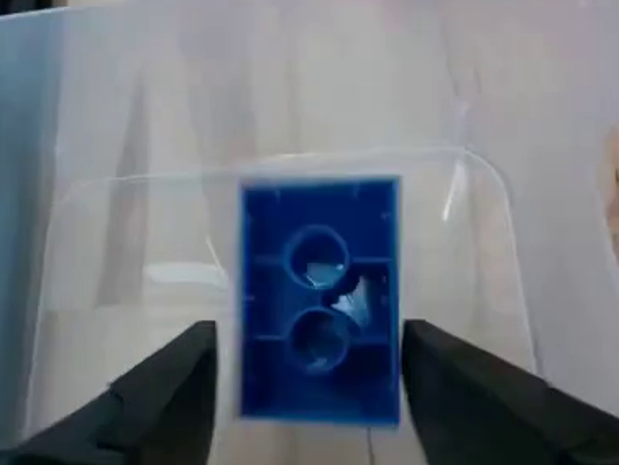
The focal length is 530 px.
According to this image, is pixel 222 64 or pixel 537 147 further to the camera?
pixel 222 64

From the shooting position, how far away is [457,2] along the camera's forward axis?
0.222 m

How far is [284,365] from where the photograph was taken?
0.112 m

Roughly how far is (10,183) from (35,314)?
5.0 cm

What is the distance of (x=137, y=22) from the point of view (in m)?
0.233

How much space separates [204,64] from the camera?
0.728ft

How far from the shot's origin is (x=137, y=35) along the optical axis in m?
0.230

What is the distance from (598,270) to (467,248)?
4.1cm

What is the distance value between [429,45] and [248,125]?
0.078 m

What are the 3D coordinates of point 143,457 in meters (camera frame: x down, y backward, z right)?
(0.026, -0.058, -0.019)

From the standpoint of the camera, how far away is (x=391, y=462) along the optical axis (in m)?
0.166

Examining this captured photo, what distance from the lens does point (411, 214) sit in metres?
0.193

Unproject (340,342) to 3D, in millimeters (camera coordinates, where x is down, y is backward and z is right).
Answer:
(23, -110, 6)

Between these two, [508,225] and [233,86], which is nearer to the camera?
[508,225]

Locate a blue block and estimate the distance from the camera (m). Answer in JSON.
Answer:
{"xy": [320, 303], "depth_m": 0.112}

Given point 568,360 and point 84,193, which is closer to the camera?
point 568,360

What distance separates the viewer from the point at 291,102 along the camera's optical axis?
213mm

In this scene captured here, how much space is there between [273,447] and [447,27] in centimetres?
17.2
